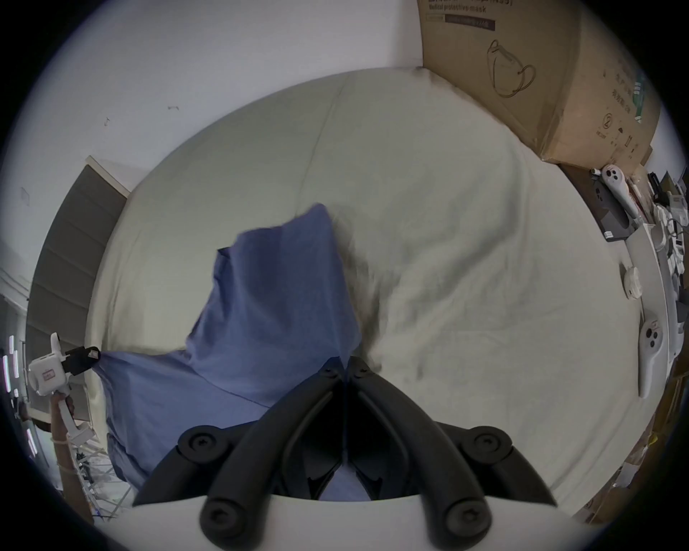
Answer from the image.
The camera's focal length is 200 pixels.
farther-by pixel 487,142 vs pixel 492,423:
108 millimetres
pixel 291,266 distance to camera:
178 millimetres
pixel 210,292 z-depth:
206 millimetres
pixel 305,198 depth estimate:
229 millimetres
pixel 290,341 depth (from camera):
164 millimetres
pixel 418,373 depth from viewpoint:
142 millimetres
